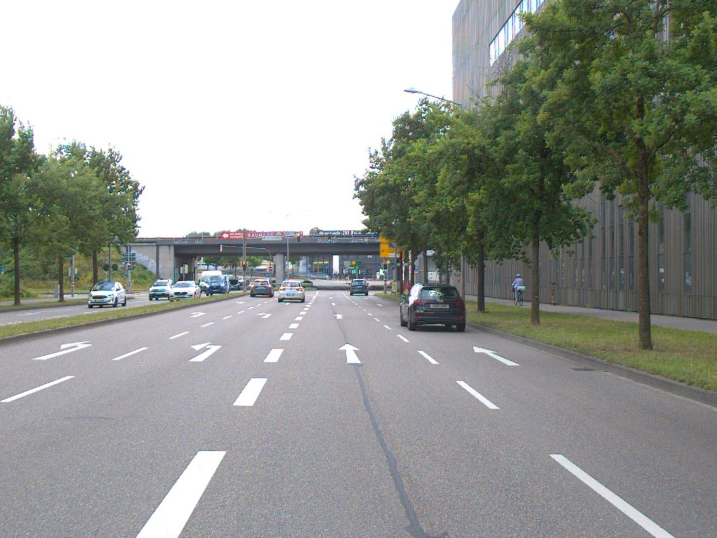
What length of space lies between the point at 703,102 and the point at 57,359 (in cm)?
1204

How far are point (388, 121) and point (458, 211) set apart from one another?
21458 mm

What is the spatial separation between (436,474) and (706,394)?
6.40 meters

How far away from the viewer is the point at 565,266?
50.4m

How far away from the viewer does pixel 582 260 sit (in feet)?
155

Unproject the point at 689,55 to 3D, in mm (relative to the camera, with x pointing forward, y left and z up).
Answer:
(16822, -6095, 3737)

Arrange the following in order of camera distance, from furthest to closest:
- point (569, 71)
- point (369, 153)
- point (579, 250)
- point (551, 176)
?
point (369, 153) > point (579, 250) > point (551, 176) > point (569, 71)

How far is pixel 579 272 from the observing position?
47.7 metres

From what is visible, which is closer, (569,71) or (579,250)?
(569,71)

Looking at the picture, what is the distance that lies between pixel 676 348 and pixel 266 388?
9694 millimetres

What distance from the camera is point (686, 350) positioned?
57.3ft

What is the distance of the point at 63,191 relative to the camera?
57.1 meters

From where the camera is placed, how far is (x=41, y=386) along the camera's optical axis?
12.5 meters

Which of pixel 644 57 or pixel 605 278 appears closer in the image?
pixel 644 57

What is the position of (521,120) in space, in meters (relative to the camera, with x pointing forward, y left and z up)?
(27.20, -4.86, 4.21)

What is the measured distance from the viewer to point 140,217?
77376mm

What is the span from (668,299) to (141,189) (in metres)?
52.7

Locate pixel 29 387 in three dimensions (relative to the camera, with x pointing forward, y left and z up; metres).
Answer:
(12.36, 4.51, -1.55)

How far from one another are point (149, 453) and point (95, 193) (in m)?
61.8

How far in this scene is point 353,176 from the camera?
5918 cm

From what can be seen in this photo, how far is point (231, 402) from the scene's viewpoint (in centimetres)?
1130

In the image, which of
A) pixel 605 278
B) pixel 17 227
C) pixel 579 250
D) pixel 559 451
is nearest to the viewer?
pixel 559 451

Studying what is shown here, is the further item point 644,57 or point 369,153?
point 369,153
